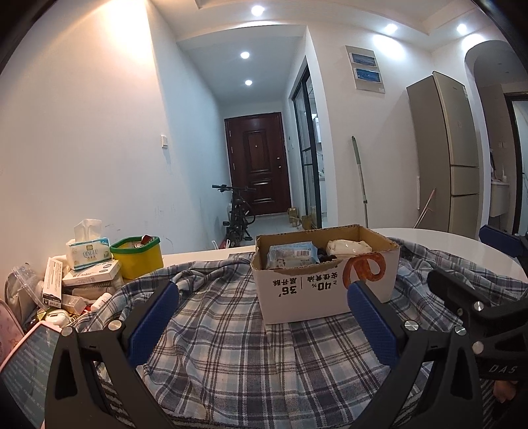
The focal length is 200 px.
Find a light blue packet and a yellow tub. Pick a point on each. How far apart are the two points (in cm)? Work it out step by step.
Light blue packet: pixel (290, 254), depth: about 29.9 cm
Yellow tub: pixel (137, 257), depth: about 40.8 cm
Difference in the image plane: about 34.1 cm
Depth difference = 40.8 - 29.9 = 10.9 cm
Distance = sqrt(difference in the image plane^2 + depth difference^2) = sqrt(34.1^2 + 10.9^2) = 35.8 cm
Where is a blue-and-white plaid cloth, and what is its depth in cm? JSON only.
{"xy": [231, 346], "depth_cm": 23.0}
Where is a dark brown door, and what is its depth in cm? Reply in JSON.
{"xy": [257, 165], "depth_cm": 411.2}
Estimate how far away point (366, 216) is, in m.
1.57
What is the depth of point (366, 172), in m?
1.53
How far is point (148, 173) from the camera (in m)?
1.04
